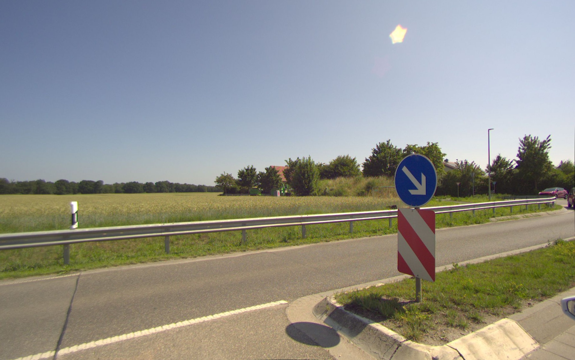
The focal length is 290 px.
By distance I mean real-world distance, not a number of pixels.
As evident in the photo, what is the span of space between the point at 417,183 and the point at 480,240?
183 inches

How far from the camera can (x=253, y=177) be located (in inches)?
3042

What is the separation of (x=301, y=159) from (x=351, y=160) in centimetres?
1482

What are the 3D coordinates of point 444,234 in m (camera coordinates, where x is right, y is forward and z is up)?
(4.04, 7.71, -1.32)

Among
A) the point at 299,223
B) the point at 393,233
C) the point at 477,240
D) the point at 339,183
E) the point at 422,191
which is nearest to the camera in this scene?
the point at 422,191

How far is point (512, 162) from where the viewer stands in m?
57.2

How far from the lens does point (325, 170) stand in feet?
203

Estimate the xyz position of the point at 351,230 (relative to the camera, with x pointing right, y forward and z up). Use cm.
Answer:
(184, 875, -139)

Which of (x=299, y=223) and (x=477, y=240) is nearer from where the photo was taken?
(x=477, y=240)

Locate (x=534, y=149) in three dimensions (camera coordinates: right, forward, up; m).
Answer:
(43.85, 52.87, 5.60)

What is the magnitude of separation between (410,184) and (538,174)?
63958 millimetres

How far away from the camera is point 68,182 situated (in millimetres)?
6248

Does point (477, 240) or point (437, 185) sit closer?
point (477, 240)

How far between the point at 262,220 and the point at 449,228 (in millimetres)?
6360

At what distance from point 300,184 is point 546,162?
44.1m

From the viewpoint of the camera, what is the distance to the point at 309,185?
171 feet

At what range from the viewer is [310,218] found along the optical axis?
11.7m

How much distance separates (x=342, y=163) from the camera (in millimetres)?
62827

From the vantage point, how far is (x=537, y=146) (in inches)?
2081

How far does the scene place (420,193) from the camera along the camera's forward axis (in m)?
3.29

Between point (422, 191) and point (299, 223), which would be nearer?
point (422, 191)

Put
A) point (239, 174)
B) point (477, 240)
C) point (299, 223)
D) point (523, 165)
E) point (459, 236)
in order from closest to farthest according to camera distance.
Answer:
point (477, 240) < point (459, 236) < point (299, 223) < point (523, 165) < point (239, 174)

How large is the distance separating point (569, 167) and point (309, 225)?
2814 inches
